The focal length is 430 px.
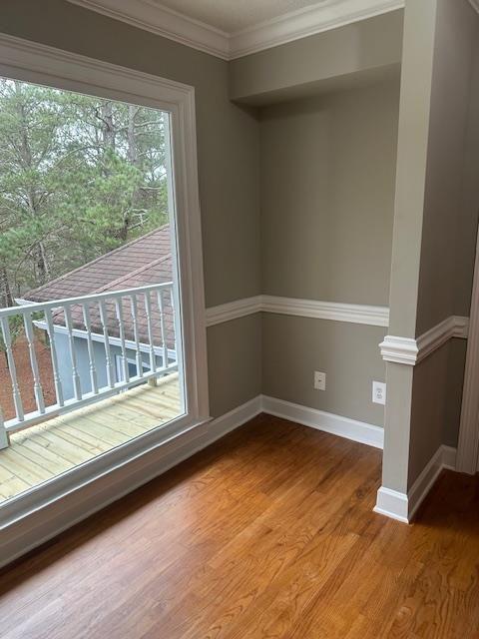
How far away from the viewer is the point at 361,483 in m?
2.28

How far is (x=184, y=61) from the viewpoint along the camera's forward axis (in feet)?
7.30

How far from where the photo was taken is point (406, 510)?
1975mm

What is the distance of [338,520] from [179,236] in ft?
5.34

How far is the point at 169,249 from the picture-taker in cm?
260

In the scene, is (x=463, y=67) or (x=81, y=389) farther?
(x=81, y=389)

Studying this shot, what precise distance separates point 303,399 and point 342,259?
99 cm

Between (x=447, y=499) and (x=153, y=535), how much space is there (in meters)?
1.42

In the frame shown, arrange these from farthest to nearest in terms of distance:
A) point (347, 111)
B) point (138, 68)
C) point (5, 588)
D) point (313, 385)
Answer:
1. point (313, 385)
2. point (347, 111)
3. point (138, 68)
4. point (5, 588)

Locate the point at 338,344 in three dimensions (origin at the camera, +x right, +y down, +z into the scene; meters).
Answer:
(0.62, 0.16, 2.70)

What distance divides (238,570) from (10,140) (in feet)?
6.67

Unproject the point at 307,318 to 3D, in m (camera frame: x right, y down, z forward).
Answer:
(0.44, -0.01, 2.80)

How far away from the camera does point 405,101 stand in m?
1.67

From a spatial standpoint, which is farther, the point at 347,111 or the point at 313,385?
the point at 313,385

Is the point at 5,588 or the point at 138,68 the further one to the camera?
the point at 138,68

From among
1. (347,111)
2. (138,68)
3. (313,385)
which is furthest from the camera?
(313,385)

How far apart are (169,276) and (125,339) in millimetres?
590

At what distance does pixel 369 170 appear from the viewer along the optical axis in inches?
93.6

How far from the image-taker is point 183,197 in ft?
7.62

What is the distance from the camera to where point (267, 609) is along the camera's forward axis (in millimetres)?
1561

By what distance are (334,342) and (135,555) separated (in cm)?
160

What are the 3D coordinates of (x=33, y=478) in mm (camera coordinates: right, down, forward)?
(-1128, 871, 2373)

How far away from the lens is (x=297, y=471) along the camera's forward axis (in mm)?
2410
